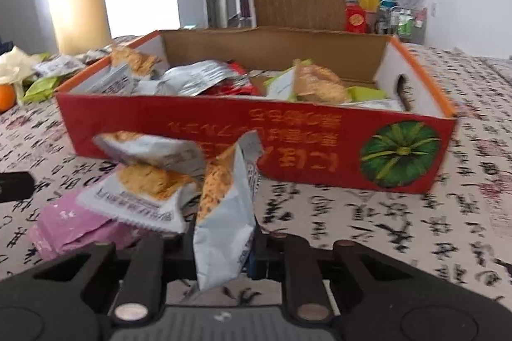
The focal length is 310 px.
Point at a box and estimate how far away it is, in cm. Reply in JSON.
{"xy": [316, 143], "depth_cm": 20.4}
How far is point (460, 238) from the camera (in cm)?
16.4
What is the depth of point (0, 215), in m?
0.216
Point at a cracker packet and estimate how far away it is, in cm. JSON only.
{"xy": [226, 217], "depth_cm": 9.8}
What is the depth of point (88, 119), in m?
0.249
